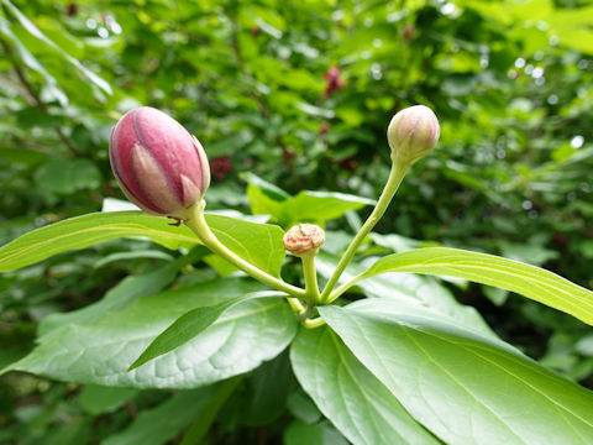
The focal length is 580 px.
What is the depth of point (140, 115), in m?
0.134
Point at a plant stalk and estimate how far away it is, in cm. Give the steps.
Location: (367, 225)
Endpoints: (320, 303), (404, 165)
Size in the image = sqrt((404 - 320)^2 + (303 - 165)^2) = 162 px
Real size: about 4.2 cm
Depth = focal length * real size / size in the image = 580 * 4.2 / 162 = 15.0 cm
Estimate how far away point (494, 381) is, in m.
0.141
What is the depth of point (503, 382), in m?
0.140
